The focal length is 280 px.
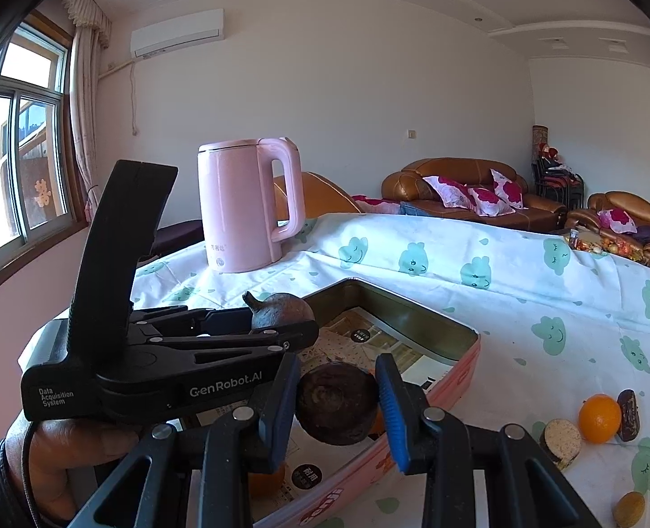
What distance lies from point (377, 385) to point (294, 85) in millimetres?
2481

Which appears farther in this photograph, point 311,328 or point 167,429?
point 311,328

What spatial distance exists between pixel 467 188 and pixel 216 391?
102.25 inches

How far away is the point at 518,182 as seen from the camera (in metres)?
2.65

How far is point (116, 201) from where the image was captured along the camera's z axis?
80mm

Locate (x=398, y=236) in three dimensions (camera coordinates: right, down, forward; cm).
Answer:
(10.9, -4.2, 40.1)

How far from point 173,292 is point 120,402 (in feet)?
1.22

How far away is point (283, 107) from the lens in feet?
6.66

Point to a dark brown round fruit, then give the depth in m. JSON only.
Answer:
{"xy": [337, 405], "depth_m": 0.093}

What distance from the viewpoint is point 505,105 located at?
2.68 metres

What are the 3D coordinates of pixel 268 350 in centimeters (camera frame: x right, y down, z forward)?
(-2.5, 3.8, 11.6)

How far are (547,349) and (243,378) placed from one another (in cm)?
26.9

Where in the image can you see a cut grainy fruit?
(562, 436)

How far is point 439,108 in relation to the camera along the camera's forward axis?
2.46m

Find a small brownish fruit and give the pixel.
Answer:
(628, 510)

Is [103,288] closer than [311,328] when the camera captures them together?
Yes

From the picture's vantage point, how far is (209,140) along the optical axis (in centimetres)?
193.1

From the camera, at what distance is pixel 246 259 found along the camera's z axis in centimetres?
44.1

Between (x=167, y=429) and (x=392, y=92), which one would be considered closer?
(x=167, y=429)

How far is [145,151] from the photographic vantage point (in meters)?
1.76
